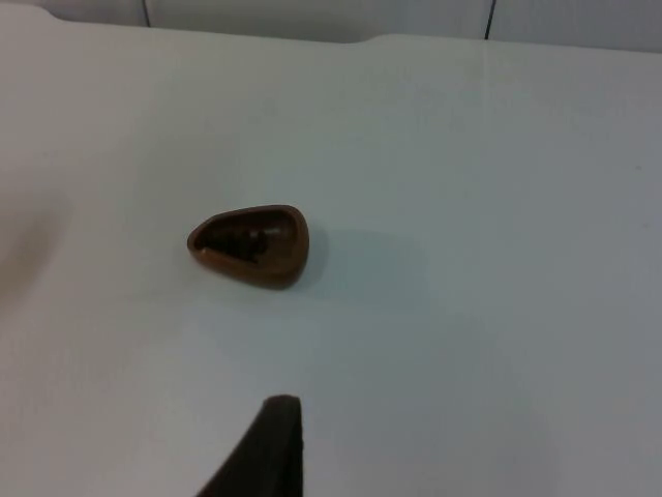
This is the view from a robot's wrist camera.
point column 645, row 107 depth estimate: 649 millimetres
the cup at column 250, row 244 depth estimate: 501 millimetres
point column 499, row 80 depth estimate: 677 millimetres
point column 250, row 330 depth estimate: 463 millimetres
